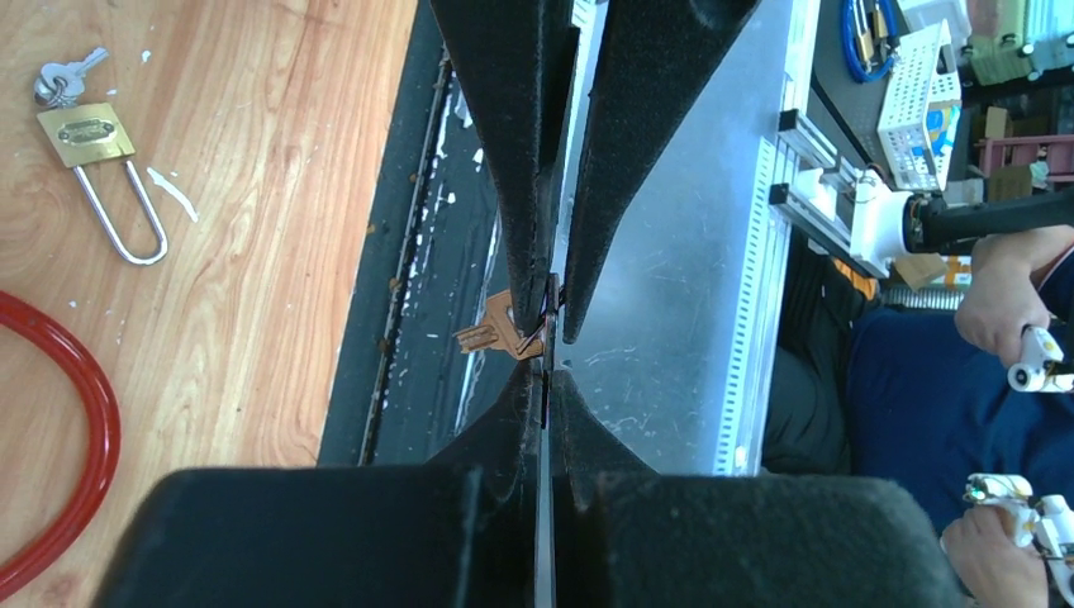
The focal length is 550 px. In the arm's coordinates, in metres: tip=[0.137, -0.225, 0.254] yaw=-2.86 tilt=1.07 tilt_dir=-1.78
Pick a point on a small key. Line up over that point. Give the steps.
Small key: at (61, 81)
Where the gripper would land: (285, 337)
Offset right in the picture ~ -0.107 m
Offset up in the picture ~ 0.123 m
Picture right, in the arm's axes = (cos(yaw), sin(yaw)) = (cos(-2.86), sin(-2.86)) = (-0.961, -0.278)
Picture up, in the arm's axes = (-sin(yaw), cos(yaw)) = (0.278, -0.961)
Move = offset right * picture right + offset up * picture up = -0.107 * (-0.961, -0.278) + 0.123 * (0.278, -0.961) = (0.137, -0.088) m
Target = tip + move = (0.137, -0.225) + (0.137, -0.088) = (0.274, -0.313) m
Length of the move = sqrt(0.137**2 + (-0.088)**2) = 0.163 m
Lined up to begin with (within 0.02 m)? 0.163 >= 0.02, so no
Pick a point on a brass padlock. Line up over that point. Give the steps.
Brass padlock: at (84, 129)
Where the gripper would land: (285, 337)
Offset right in the picture ~ -0.099 m
Offset up in the picture ~ 0.101 m
Picture right, in the arm's axes = (cos(yaw), sin(yaw)) = (cos(-2.86), sin(-2.86)) = (-0.961, -0.278)
Picture up, in the arm's axes = (-sin(yaw), cos(yaw)) = (0.278, -0.961)
Move = offset right * picture right + offset up * picture up = -0.099 * (-0.961, -0.278) + 0.101 * (0.278, -0.961) = (0.123, -0.070) m
Target = tip + move = (0.137, -0.225) + (0.123, -0.070) = (0.260, -0.295) m
Length of the move = sqrt(0.123**2 + (-0.070)**2) = 0.142 m
Lined up to begin with (within 0.02 m)? 0.142 >= 0.02, so no
